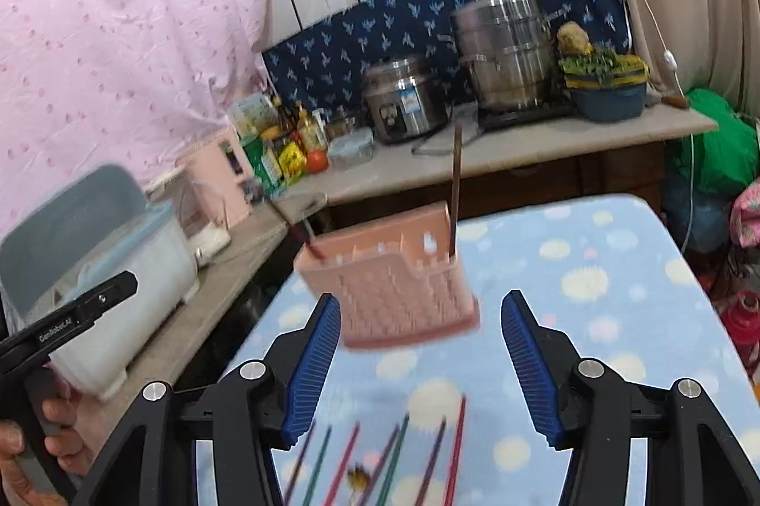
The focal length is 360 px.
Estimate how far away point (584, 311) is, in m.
0.376
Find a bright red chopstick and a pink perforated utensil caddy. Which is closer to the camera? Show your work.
Bright red chopstick: at (458, 438), depth ≈ 29.2 cm
Pink perforated utensil caddy: at (397, 287), depth ≈ 38.9 cm
Comparison: 29.2 < 38.9
Closer: bright red chopstick
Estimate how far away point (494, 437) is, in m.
0.281
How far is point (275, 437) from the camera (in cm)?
6.0
